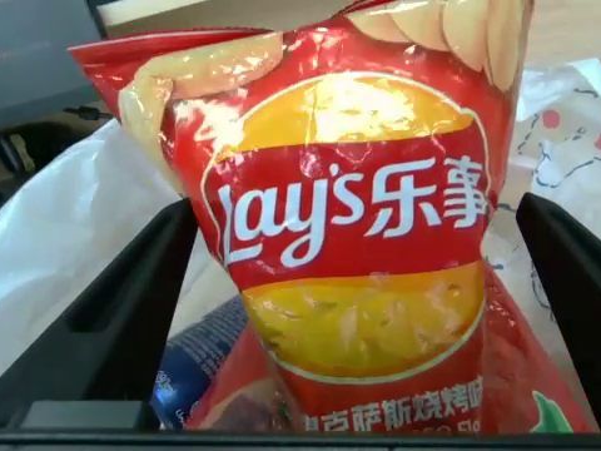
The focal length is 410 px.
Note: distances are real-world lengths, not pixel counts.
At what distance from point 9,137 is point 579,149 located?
0.699 meters

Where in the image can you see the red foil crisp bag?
(358,226)

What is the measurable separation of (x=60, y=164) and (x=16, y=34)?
370mm

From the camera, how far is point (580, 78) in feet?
0.658

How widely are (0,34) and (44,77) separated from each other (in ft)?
0.169

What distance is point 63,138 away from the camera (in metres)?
0.654

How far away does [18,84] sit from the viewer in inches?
17.44

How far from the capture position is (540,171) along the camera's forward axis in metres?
0.202

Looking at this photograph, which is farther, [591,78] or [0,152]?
[0,152]

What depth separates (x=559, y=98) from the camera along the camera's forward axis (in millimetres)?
207

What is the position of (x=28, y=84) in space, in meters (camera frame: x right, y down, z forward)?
(-0.279, -0.145, 0.443)

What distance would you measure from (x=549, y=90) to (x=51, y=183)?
239 millimetres

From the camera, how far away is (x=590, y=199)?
16.9cm

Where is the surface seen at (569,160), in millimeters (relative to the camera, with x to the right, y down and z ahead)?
(129, -31, 188)

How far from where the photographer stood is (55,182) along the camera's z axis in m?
0.154

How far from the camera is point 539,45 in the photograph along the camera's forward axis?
43.1cm

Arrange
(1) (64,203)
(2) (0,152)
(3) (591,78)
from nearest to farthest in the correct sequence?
(1) (64,203)
(3) (591,78)
(2) (0,152)
